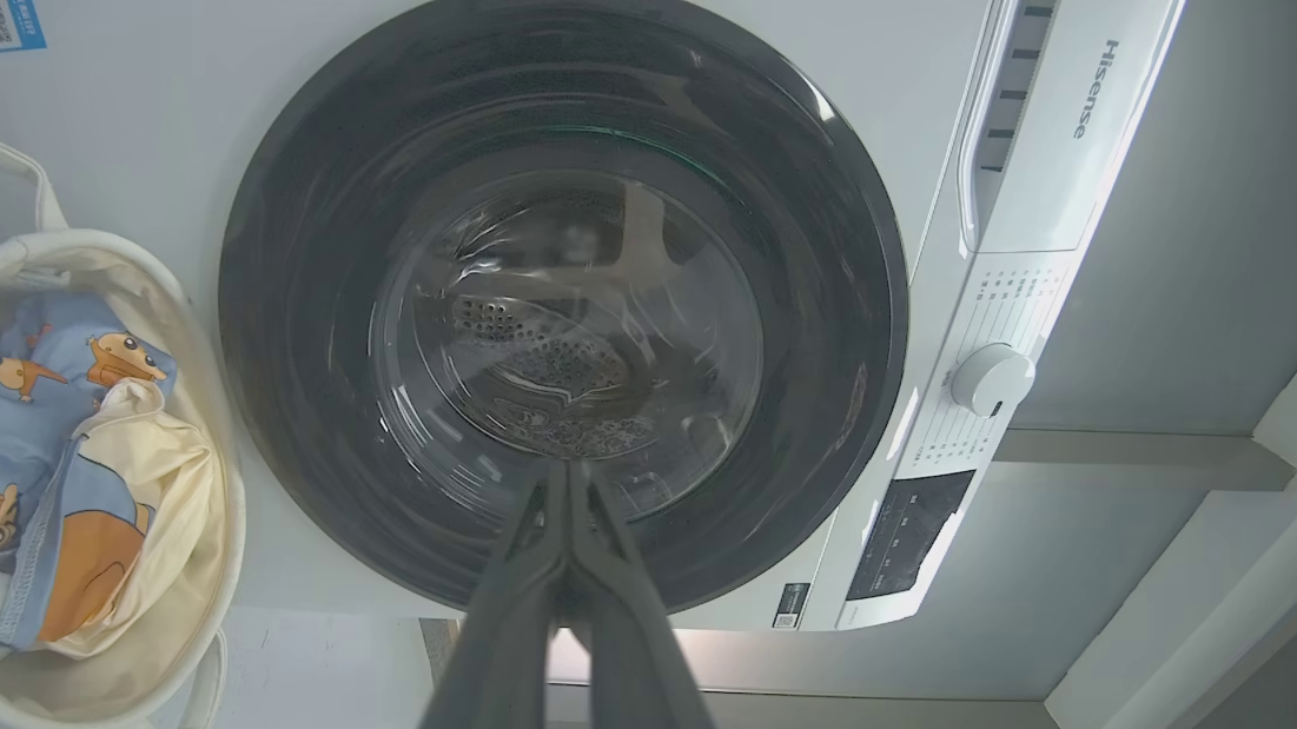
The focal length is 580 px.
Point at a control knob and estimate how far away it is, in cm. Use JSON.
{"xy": [993, 379], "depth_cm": 41.7}
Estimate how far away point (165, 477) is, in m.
0.419
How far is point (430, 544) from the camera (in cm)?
51.4
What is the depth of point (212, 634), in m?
0.426
